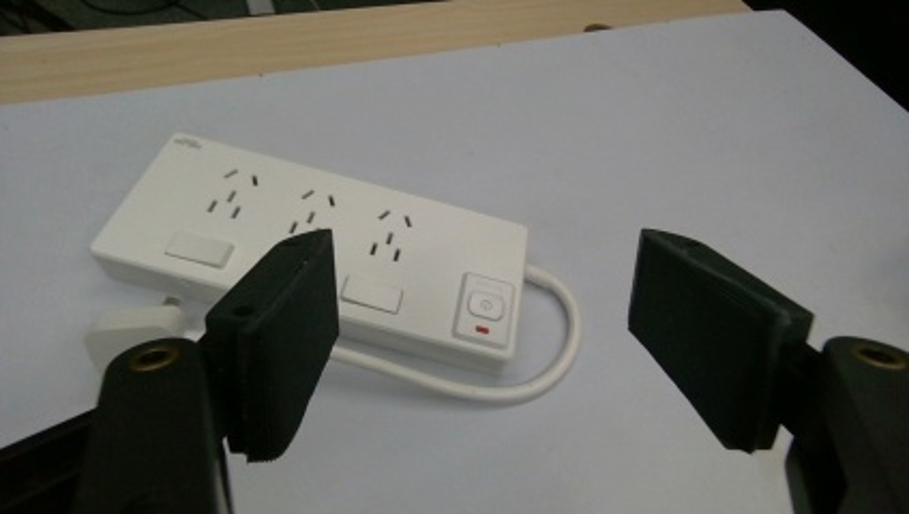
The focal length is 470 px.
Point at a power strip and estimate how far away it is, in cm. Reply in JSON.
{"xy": [429, 262], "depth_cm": 24.8}
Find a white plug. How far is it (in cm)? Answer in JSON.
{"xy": [127, 326], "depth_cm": 19.2}
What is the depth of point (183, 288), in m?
0.228
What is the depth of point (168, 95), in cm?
30.6
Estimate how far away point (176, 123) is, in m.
0.296
